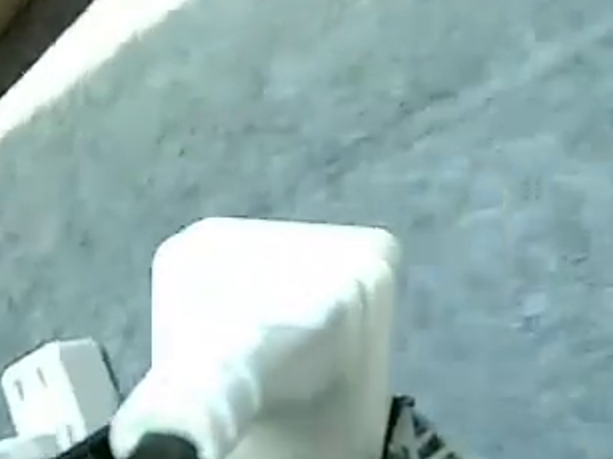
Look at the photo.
camera depth of point x=10, y=78 - 0.301 metres.
depth gap point x=414, y=248 vs point x=350, y=418 - 0.104 metres.
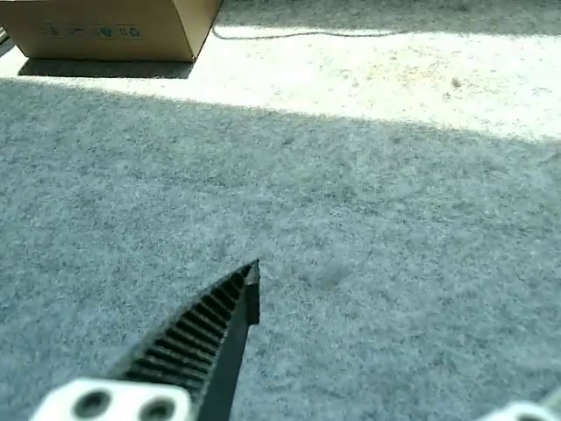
camera depth of point x=357, y=349 - 0.170 metres.
depth gap point x=429, y=219 vs point x=527, y=333 - 0.034 metres.
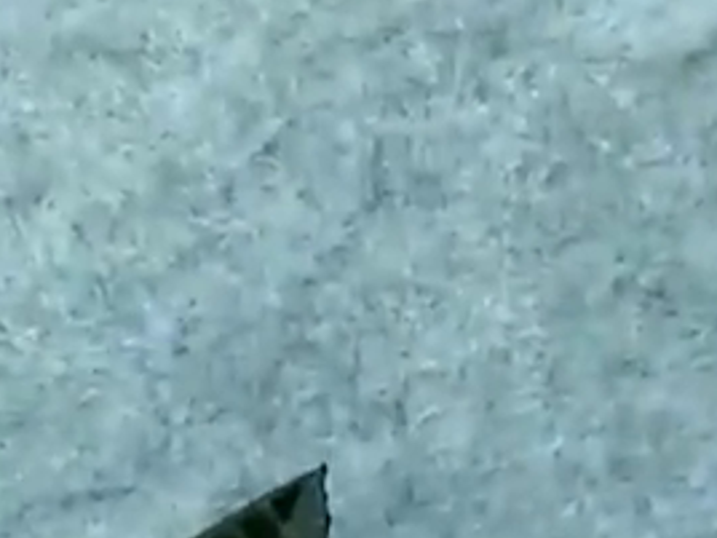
camera depth of point x=683, y=263 - 0.124 metres.
